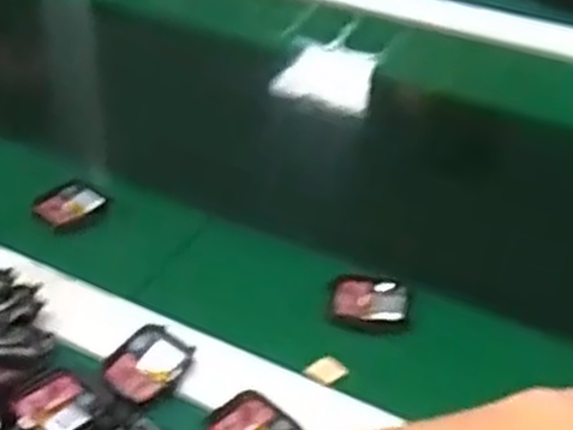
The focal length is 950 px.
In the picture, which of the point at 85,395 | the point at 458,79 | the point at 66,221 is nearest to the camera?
the point at 85,395

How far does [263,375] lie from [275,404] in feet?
0.072

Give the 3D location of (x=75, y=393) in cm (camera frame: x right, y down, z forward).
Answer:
(-10.3, 8.7, 45.4)

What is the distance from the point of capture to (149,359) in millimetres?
487

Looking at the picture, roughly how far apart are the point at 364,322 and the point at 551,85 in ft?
3.863

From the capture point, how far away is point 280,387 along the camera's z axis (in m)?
0.478

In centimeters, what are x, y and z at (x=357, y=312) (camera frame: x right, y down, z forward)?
(3.8, 5.4, 52.4)

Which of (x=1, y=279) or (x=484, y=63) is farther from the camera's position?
(x=484, y=63)

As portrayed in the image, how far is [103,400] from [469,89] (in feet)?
3.980

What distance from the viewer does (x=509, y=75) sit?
158.9 cm

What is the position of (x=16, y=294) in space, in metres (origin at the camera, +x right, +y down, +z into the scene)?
(-0.148, 0.044, 0.512)

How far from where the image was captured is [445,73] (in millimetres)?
1556

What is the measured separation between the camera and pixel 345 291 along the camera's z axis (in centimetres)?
53.9

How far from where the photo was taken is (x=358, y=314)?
52.4 cm

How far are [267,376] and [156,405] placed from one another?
58 millimetres

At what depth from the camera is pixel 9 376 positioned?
46.0 cm

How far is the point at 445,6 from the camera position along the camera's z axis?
2.780ft

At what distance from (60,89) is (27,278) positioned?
2.174 ft

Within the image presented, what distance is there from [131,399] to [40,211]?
0.551 ft

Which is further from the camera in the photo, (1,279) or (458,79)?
(458,79)

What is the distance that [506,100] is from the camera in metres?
1.593

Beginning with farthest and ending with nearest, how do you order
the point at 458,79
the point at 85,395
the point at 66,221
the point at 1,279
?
the point at 458,79 > the point at 66,221 > the point at 1,279 > the point at 85,395
